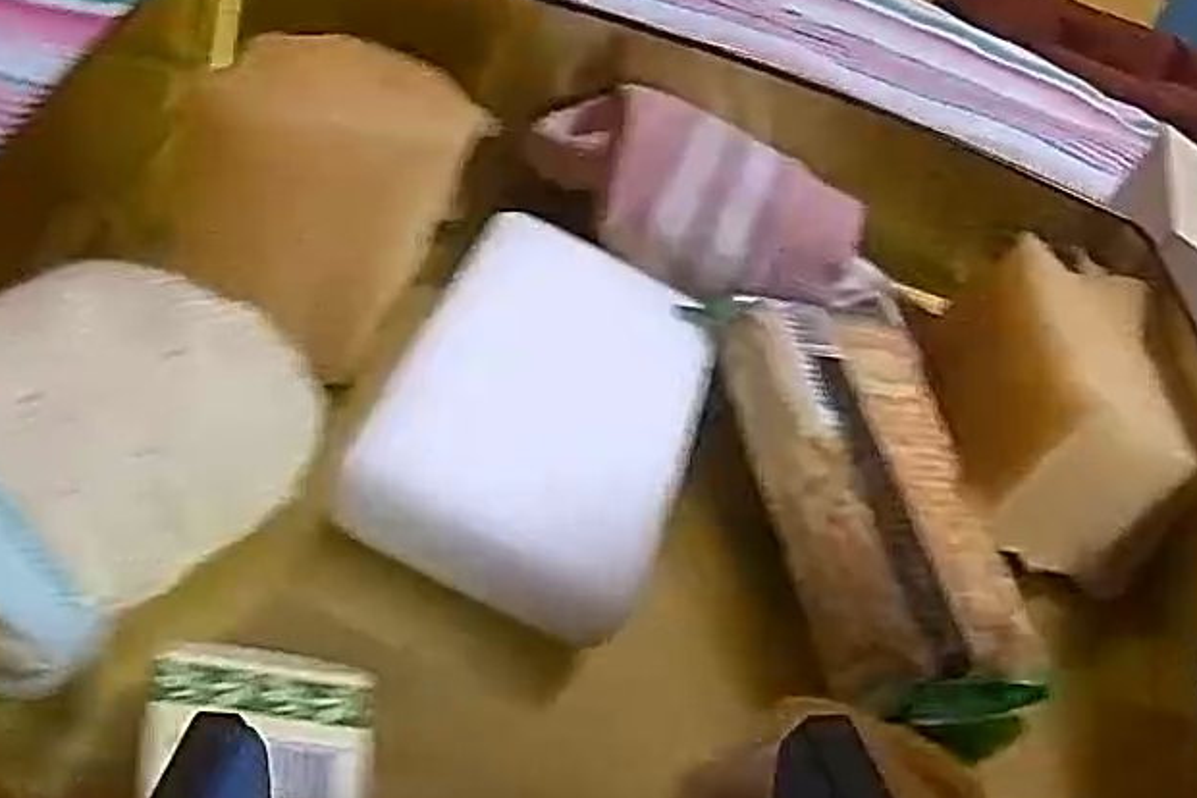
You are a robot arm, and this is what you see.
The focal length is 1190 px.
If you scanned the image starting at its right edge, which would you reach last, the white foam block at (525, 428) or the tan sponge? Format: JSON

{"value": "the tan sponge"}

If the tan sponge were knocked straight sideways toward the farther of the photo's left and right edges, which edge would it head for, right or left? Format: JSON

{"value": "right"}

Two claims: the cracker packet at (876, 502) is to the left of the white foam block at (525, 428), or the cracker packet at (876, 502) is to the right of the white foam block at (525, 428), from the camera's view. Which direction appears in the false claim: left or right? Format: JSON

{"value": "left"}

